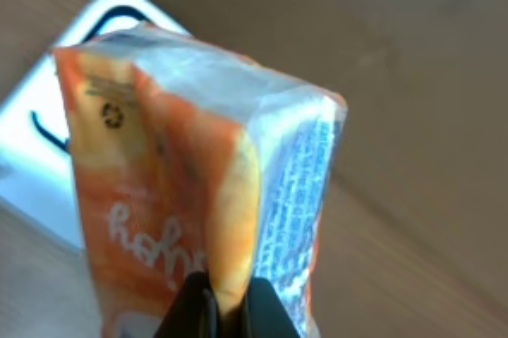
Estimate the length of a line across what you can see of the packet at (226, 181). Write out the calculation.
Physical size ≈ 4.9 cm
Opposite edges: (79, 201), (329, 168)
Apparent size = √((329 − 79)² + (201 − 168)²) = 252 px
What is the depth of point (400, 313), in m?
0.42
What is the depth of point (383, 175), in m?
0.41
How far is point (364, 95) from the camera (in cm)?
36.0
